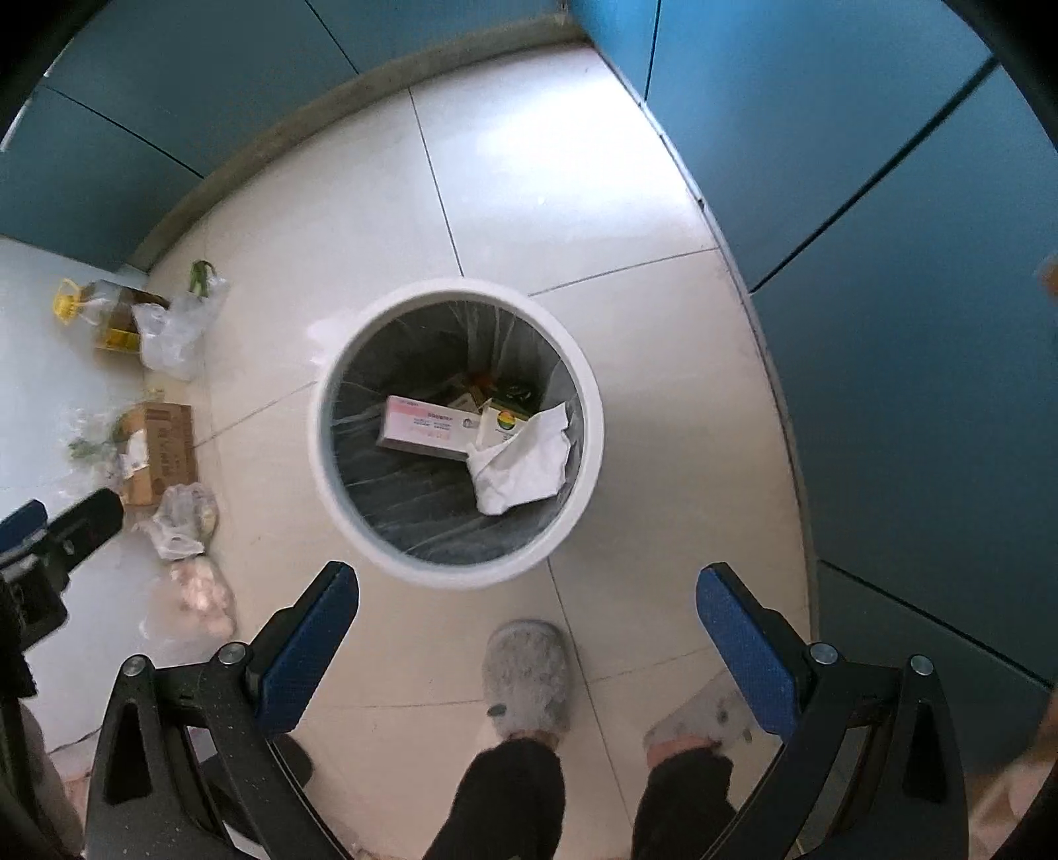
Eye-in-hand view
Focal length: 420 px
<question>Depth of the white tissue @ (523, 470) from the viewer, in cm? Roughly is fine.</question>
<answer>It's 37 cm away.</answer>
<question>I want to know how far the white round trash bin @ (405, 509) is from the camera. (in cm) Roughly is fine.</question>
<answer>Around 37 cm.</answer>
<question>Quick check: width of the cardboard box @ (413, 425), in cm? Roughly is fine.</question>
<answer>5 cm</answer>
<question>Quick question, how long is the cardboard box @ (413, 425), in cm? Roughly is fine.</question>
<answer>Around 9 cm, longest side.</answer>
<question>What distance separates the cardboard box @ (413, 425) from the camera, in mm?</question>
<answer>376 mm or so.</answer>
